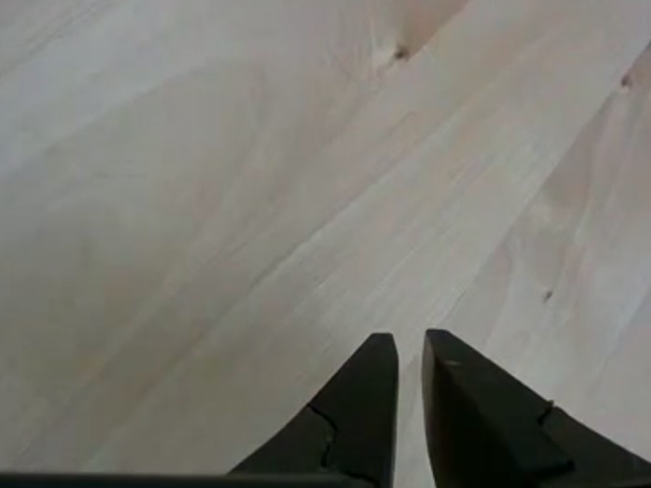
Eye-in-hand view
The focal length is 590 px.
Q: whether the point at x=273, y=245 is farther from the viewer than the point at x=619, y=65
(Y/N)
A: N.
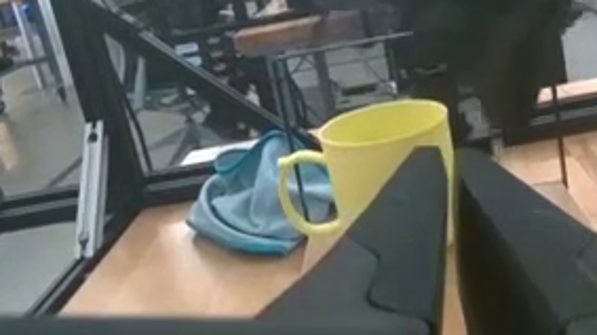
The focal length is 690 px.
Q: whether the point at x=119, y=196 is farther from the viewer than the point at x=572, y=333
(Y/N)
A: Y.
